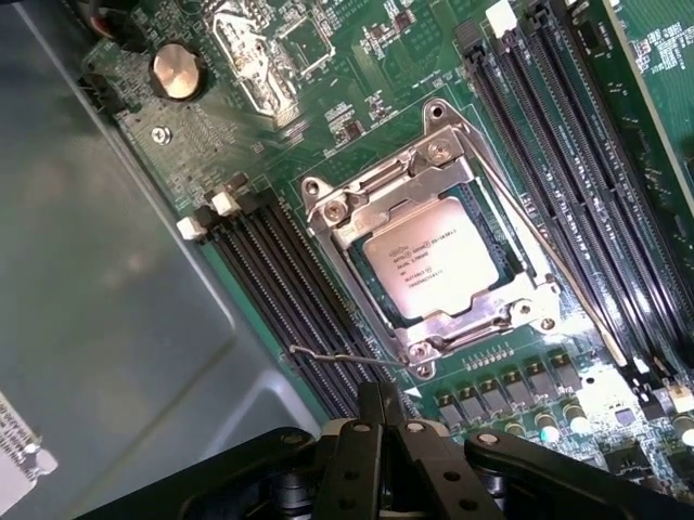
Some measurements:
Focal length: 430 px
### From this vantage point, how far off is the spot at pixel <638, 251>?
152 mm.

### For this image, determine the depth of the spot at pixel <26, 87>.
156 mm.

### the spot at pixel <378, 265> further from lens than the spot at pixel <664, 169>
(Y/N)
Y.

